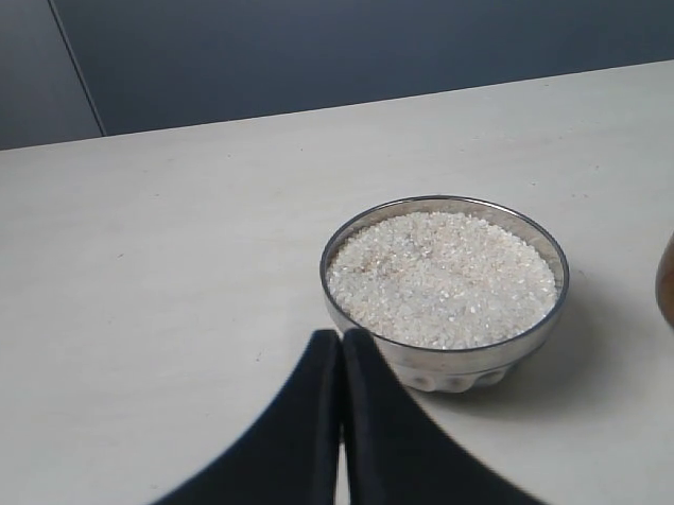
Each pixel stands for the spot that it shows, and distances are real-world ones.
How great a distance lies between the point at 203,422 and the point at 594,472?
0.209 meters

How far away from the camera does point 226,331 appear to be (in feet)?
1.199

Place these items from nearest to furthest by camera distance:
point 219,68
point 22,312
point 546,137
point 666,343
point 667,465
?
1. point 667,465
2. point 666,343
3. point 22,312
4. point 546,137
5. point 219,68

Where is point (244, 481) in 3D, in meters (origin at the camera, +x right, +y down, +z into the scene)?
(-0.011, 0.028, 0.065)

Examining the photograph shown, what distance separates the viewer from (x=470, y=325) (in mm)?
273

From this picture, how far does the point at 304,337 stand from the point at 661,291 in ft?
0.720

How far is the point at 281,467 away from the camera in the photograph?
0.068m

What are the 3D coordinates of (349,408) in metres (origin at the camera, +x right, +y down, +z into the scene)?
(0.002, 0.027, 0.092)

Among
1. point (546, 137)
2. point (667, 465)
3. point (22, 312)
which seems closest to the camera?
point (667, 465)

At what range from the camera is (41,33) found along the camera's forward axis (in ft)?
2.996

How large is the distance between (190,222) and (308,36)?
512 mm

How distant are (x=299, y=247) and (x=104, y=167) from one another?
0.980 feet

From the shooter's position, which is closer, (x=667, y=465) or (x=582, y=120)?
(x=667, y=465)

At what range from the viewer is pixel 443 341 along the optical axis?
264mm

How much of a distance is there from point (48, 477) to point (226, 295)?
156mm

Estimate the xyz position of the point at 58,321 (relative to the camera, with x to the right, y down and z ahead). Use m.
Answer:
(-0.206, 0.051, 0.392)

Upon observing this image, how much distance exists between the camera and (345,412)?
99 millimetres

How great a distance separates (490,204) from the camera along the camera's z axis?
335mm

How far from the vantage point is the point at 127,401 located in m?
0.327

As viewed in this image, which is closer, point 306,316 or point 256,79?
point 306,316

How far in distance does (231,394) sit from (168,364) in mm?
54

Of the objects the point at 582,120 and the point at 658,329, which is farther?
the point at 582,120

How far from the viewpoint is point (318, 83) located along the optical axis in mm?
913
